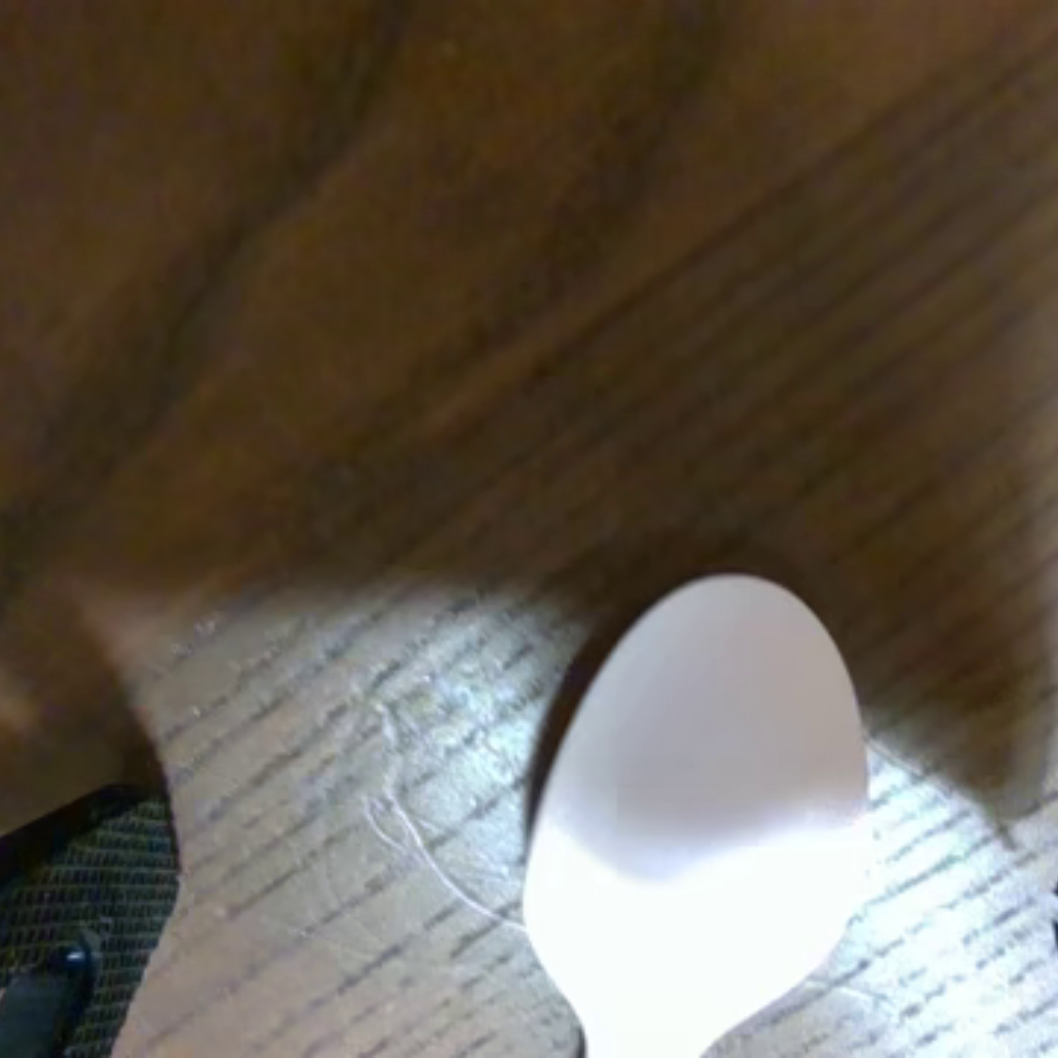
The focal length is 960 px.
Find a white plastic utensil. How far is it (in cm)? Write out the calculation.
Position in the image: (697, 827)
Endpoints: (536, 817), (862, 817)
Span in the image = 862 − 536 = 326 px
Physical span ≈ 3.3 cm
Depth = focal length × physical span ÷ span in the image = 960 × 3.3 ÷ 326 = 9.7 cm
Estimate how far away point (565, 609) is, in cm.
9.2
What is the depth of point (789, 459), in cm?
8.8
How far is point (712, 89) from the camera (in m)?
0.077
